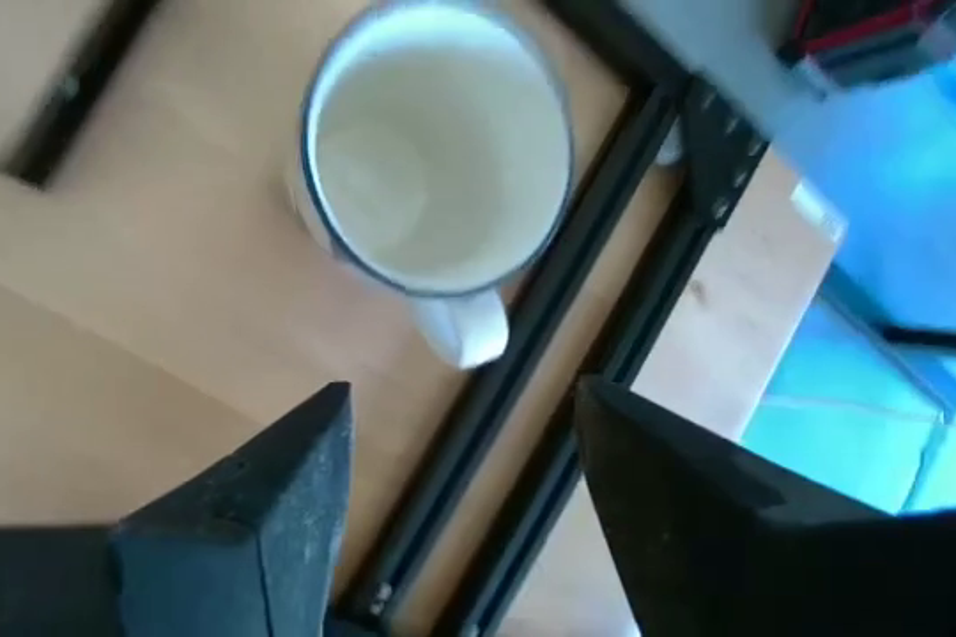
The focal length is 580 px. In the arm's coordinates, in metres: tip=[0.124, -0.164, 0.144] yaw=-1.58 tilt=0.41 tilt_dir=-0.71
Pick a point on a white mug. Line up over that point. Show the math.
White mug: at (431, 170)
Going straight down, the gripper lands at: (333, 343)
Gap right in the image ≈ 0.044 m
Gap up in the image ≈ 0.079 m
Image right, in the arm's axes = (cos(yaw), sin(yaw)) = (cos(-1.58), sin(-1.58)) = (-0.009, -1.000)
Image up, in the arm's axes = (-sin(yaw), cos(yaw)) = (1.000, -0.009)
Move = gap right × image right + gap up × image up = 0.044 × (-0.009, -1.000) + 0.079 × (1.000, -0.009) = (0.079, -0.045) m
Target = tip + move = (0.124, -0.164) + (0.079, -0.045) = (0.203, -0.209) m
Length of the move = √(0.079² + (-0.045)²) = 0.091 m
Lined up to begin with (within 0.02 m)? 0.091 ≥ 0.02, so no
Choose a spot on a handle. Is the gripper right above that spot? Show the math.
Handle: at (462, 324)
Going straight down, the gripper lands at: (333, 343)
Gap right in the image ≈ 0.025 m
Gap up in the image ≈ 0.014 m
Image right, in the arm's axes = (cos(yaw), sin(yaw)) = (cos(-1.58), sin(-1.58)) = (-0.009, -1.000)
Image up, in the arm's axes = (-sin(yaw), cos(yaw)) = (1.000, -0.009)
Move = gap right × image right + gap up × image up = 0.025 × (-0.009, -1.000) + 0.014 × (1.000, -0.009) = (0.014, -0.025) m
Target = tip + move = (0.124, -0.164) + (0.014, -0.025) = (0.138, -0.189) m
Length of the move = √(0.014² + (-0.025)²) = 0.029 m
Lined up (within 0.02 m)? 0.029 ≥ 0.02, so no
